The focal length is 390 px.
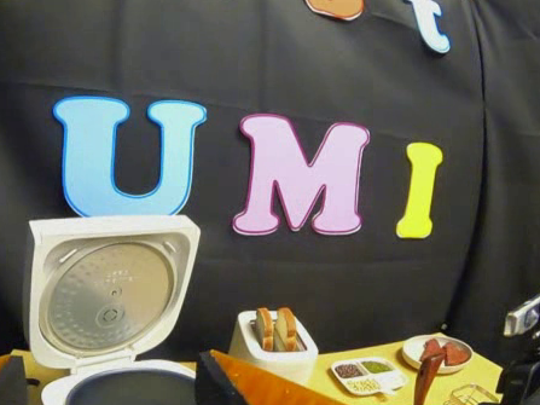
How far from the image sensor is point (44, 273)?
14.26 inches

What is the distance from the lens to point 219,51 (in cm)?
85.6

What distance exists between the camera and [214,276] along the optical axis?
89.4 cm

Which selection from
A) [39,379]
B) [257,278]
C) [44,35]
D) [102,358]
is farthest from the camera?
[257,278]

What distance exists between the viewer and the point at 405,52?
1105mm

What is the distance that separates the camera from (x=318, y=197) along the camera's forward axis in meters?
0.988

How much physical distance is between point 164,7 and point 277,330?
828mm

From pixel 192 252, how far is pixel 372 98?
776 mm

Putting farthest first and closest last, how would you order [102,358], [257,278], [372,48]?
[372,48] > [257,278] > [102,358]

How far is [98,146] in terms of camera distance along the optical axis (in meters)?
0.755

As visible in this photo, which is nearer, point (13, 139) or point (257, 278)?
point (13, 139)

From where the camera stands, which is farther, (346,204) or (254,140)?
(346,204)

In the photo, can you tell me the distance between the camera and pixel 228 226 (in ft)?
2.952

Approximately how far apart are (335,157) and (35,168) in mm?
727

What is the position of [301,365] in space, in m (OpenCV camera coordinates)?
(0.079, 0.312, 0.626)

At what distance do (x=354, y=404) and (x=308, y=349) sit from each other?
0.677 feet

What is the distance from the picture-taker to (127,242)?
1.443ft

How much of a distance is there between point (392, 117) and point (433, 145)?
7.29 inches

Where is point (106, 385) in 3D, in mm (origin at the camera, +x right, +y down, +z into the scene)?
(-199, 295, 452)

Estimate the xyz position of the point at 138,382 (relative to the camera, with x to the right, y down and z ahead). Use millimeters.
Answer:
(-163, 299, 484)

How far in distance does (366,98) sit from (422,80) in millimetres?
272

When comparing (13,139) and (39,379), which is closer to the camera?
(39,379)

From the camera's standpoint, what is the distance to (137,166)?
31.35 inches
